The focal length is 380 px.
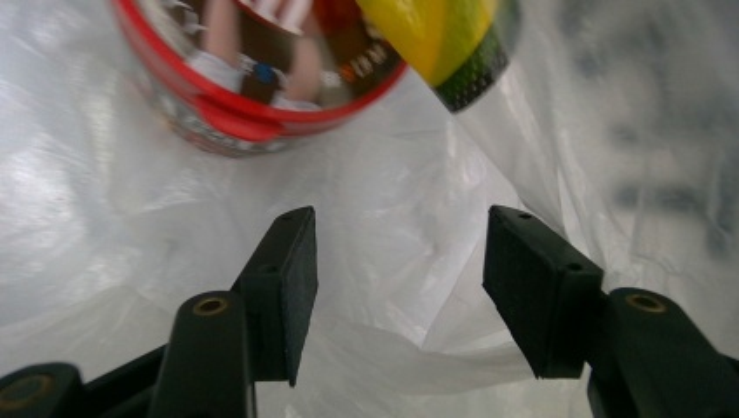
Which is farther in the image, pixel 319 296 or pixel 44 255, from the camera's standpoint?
pixel 319 296

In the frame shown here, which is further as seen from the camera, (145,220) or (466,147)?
(466,147)

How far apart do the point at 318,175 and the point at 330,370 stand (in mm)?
81

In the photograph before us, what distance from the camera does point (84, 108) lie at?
11.8cm

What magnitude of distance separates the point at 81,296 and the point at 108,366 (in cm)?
2.5

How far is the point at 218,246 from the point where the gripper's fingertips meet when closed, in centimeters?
6.8

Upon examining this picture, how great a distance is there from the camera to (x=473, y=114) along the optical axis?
0.185m

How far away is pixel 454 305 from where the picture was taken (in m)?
0.185

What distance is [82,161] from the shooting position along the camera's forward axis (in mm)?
118

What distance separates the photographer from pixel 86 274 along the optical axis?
0.120m

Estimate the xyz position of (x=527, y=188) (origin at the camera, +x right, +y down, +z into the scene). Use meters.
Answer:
(0.085, -0.011, 0.203)

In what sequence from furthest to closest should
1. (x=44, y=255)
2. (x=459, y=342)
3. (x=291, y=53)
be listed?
1. (x=459, y=342)
2. (x=44, y=255)
3. (x=291, y=53)

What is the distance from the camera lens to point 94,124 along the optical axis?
11.9 centimetres

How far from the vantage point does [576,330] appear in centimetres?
7.1

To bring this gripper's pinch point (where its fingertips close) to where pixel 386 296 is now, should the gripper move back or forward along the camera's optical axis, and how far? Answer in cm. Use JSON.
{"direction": "forward", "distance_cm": 5.5}

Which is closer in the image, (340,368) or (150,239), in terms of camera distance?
(150,239)

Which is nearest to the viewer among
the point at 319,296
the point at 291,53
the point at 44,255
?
the point at 291,53

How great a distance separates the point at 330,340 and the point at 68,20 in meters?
0.142

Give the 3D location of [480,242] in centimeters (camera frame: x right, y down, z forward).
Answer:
(5.6, 1.7, 19.1)

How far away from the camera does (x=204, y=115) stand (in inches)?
2.95

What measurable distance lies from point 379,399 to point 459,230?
0.281 ft

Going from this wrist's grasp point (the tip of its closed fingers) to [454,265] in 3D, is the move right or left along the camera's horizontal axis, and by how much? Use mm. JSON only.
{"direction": "right", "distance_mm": 33}

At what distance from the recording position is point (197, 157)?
0.134m

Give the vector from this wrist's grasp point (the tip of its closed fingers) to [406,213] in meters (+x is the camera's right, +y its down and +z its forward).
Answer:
(0.008, -0.004, 0.059)

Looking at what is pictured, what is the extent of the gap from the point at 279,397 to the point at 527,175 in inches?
6.27

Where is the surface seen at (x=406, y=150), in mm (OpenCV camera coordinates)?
(17, -26, 169)

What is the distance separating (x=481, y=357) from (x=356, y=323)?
76mm
